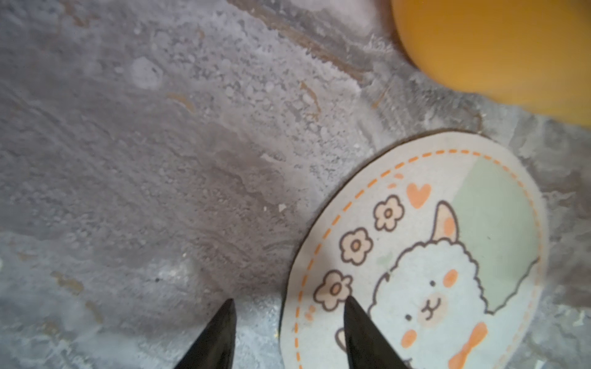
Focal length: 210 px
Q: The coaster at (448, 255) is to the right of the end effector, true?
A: yes
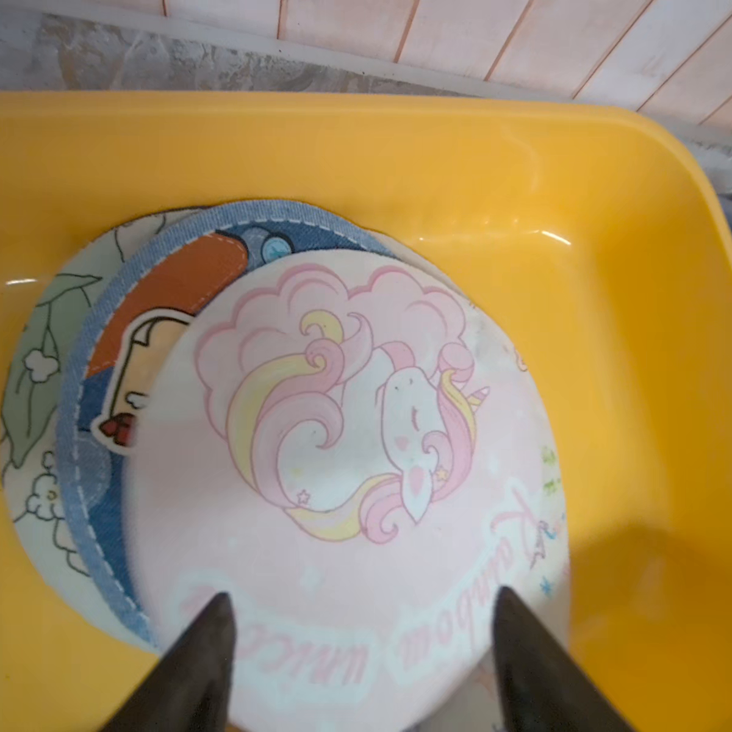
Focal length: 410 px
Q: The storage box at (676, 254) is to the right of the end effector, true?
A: yes
